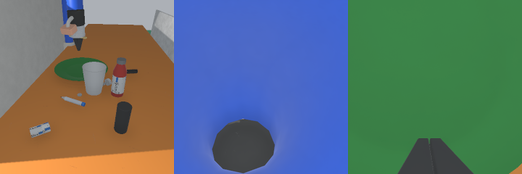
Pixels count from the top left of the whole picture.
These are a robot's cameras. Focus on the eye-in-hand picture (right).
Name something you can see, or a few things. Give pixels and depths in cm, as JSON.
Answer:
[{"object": "plate", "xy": [409, 47], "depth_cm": 19.2}]

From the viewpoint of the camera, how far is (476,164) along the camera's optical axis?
0.230 m

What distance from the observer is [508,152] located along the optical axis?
0.740 feet

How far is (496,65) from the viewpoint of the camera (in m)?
0.203

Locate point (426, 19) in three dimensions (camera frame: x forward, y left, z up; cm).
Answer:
(18.5, 0.6, 4.8)

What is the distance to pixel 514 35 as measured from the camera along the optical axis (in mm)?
192

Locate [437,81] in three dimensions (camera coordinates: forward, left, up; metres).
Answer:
(0.205, -0.002, 0.004)

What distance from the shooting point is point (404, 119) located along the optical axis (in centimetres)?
21.5

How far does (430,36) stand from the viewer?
19.0 centimetres

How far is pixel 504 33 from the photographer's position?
0.193m

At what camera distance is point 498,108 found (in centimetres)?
21.7
